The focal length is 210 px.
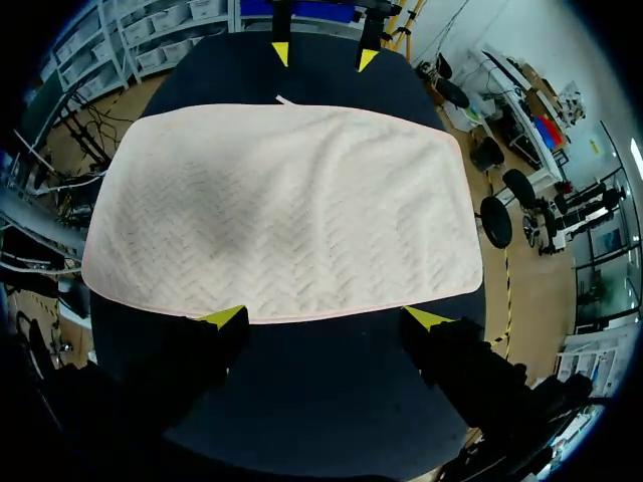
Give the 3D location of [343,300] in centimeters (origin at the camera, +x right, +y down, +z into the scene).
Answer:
(2.0, 7.4, 24.6)

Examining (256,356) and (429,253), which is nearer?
(256,356)

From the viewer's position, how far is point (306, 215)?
0.265m

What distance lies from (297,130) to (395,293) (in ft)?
0.905

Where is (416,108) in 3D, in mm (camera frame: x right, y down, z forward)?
(201, -291, 378)

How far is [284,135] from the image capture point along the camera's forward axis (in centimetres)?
28.7

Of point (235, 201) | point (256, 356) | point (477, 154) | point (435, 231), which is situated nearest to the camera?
point (256, 356)

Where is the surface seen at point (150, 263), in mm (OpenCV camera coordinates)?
(-228, 32, 202)

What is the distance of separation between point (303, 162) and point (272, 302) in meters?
0.190

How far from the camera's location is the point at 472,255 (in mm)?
306

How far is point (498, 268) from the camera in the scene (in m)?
1.175

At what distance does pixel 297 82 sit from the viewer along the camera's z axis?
0.325m

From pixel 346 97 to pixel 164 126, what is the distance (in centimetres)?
34.1

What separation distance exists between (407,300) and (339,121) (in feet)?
0.965

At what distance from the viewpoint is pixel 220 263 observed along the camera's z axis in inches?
9.08

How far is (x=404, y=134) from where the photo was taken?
1.093 ft

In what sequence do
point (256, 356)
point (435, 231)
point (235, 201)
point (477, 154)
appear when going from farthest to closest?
point (477, 154) > point (435, 231) > point (235, 201) > point (256, 356)

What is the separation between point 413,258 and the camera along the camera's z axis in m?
0.278

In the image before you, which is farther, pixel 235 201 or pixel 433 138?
pixel 433 138

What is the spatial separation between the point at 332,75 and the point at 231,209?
34.8 centimetres

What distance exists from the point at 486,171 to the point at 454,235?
5.634 ft

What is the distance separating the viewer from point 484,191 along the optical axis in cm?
132.9

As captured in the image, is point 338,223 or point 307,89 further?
point 307,89
